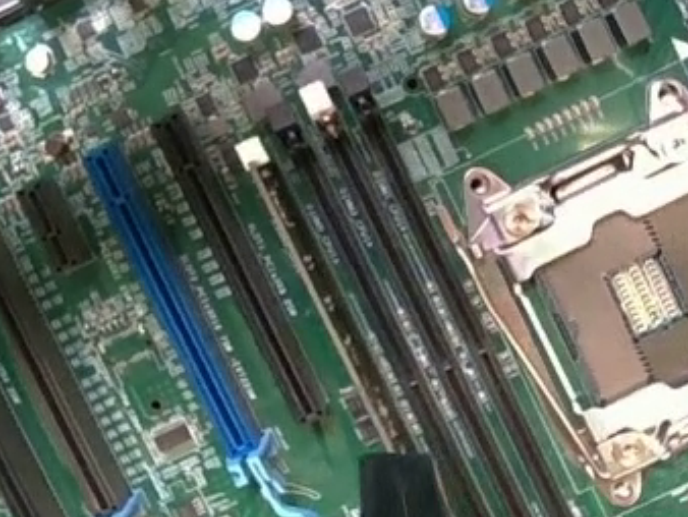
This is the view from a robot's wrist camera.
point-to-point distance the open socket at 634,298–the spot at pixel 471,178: 5.6 centimeters
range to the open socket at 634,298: 22.3 centimeters
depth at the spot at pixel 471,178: 21.8 centimeters
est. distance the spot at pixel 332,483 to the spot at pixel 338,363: 3.4 centimeters
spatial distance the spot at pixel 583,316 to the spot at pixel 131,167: 13.1 centimeters
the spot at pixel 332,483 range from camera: 23.2 centimeters
